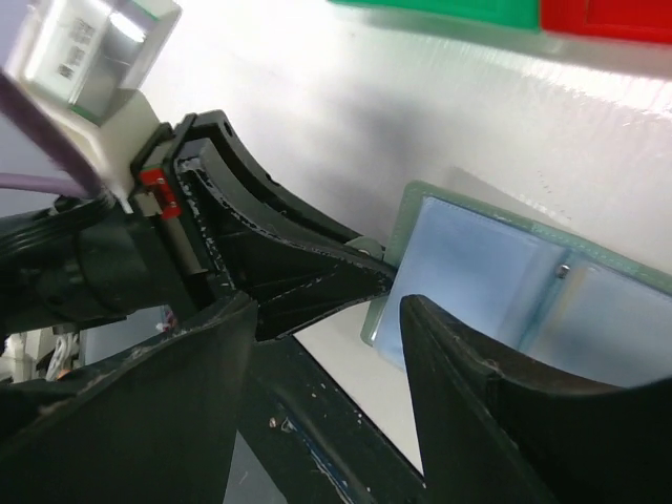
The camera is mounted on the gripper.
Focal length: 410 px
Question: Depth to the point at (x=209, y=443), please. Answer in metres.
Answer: 0.096 metres

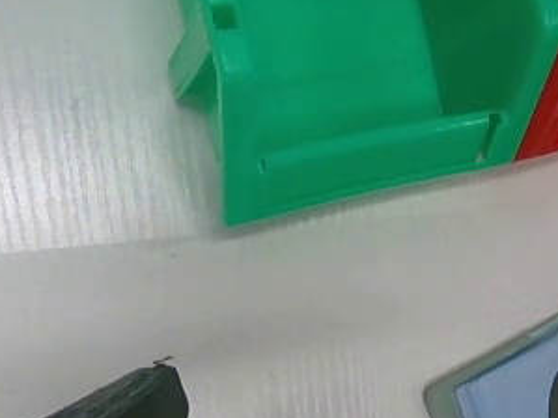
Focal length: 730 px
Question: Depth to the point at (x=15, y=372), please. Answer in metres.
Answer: 0.262 metres

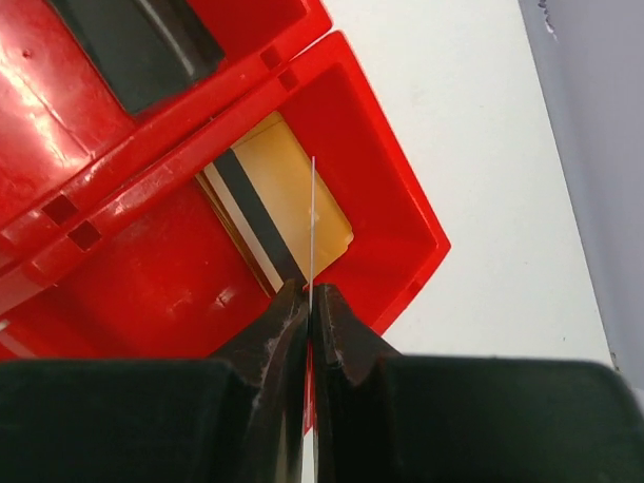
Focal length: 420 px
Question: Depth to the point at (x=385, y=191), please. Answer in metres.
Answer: 0.200 metres

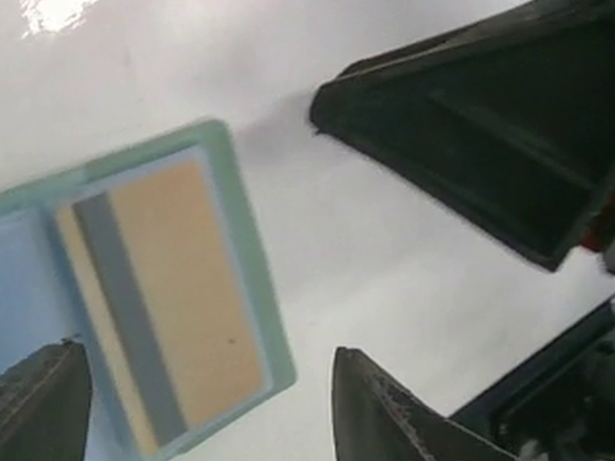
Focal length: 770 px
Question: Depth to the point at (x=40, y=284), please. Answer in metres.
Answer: 0.226 metres

